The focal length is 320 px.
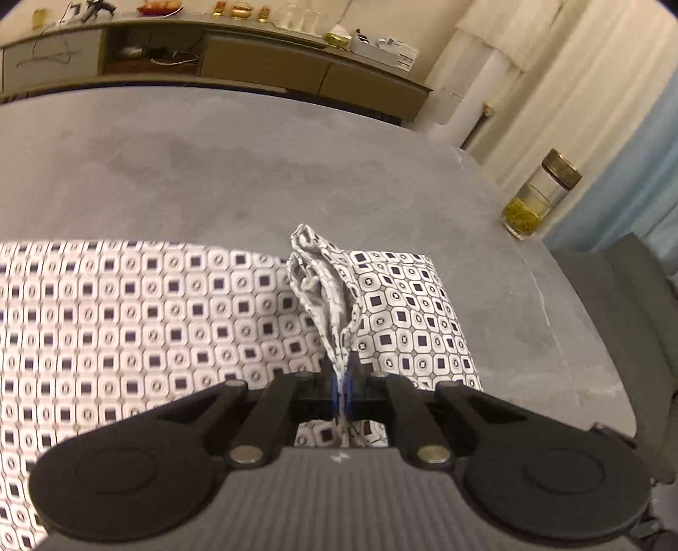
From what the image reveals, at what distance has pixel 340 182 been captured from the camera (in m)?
0.33

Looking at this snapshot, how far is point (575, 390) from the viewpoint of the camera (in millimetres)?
286

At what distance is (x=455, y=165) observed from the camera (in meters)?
0.54

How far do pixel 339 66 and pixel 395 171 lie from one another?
116.9cm

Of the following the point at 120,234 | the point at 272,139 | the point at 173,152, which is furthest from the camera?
the point at 272,139

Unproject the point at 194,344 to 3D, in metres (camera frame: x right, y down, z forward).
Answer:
(-0.085, 0.031, 0.166)

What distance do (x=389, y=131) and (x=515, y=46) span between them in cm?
143.4

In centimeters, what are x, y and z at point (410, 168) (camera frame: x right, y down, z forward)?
(9.9, -18.0, 43.5)

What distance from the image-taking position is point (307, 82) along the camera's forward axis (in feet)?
4.01

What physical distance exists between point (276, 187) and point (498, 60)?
1.70 meters

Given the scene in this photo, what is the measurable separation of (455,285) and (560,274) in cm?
30.7

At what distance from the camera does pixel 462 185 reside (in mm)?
478

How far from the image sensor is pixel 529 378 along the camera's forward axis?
265 mm

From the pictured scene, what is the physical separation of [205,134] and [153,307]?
0.23 meters

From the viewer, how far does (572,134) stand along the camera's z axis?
116.4 centimetres

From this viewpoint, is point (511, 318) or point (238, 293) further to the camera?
point (511, 318)

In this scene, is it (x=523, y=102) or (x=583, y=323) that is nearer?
(x=583, y=323)

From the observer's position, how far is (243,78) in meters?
1.11

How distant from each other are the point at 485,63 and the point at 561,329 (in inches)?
62.54

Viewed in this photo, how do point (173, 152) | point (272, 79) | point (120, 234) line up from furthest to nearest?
point (272, 79) > point (173, 152) > point (120, 234)

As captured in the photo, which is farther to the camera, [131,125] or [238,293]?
[131,125]

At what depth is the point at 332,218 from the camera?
0.942 feet

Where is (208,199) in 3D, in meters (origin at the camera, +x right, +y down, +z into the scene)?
(-0.113, -0.076, 0.242)
